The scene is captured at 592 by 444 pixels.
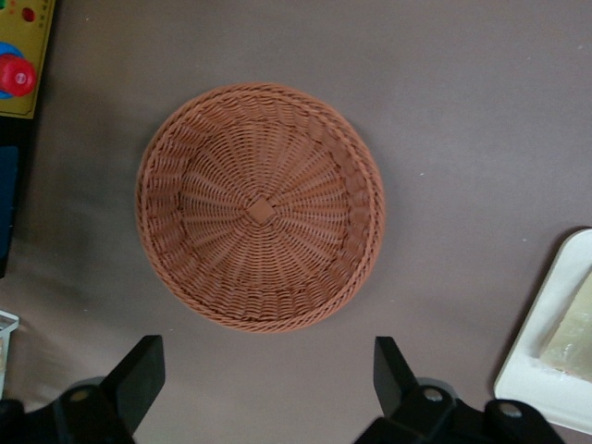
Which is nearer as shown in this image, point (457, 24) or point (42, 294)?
point (457, 24)

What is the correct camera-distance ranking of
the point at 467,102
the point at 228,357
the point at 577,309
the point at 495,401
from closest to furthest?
the point at 495,401 < the point at 467,102 < the point at 577,309 < the point at 228,357

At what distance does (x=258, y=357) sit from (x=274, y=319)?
0.104 m

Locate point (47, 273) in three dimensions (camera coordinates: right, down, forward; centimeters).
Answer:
(-37.0, 6.9, 52.6)

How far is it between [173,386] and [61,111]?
16.57 inches

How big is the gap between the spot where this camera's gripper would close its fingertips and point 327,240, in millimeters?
294

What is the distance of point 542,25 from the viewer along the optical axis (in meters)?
0.381

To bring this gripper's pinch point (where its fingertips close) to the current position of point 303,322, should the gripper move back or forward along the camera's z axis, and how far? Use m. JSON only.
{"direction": "forward", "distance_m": 0.275}

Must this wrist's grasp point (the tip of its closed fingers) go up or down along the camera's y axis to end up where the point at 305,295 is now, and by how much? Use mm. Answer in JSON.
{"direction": "down", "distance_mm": 35}

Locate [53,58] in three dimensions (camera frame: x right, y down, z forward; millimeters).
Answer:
(-308, -211, 448)

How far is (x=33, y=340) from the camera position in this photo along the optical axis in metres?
0.559

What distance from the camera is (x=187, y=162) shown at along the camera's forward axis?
0.448m

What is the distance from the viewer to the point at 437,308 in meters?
0.470

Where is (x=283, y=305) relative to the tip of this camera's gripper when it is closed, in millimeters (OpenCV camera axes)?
(-7, 49, 298)

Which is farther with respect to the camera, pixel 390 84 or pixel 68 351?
pixel 68 351

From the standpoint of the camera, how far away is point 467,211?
1.428ft

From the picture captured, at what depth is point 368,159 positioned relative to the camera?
380 mm

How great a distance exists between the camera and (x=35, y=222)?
1.665 feet

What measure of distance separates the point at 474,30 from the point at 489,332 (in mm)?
368

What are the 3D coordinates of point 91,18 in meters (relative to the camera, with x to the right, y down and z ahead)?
(-0.251, -0.252, 0.431)

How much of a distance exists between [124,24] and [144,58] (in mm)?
44

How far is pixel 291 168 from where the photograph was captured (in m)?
0.433

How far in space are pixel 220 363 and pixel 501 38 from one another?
1.792 feet

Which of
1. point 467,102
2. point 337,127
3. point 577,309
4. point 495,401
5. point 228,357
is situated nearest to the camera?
point 495,401

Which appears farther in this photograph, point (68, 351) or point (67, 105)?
point (68, 351)

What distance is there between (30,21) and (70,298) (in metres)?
0.363

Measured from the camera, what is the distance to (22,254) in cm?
52.3
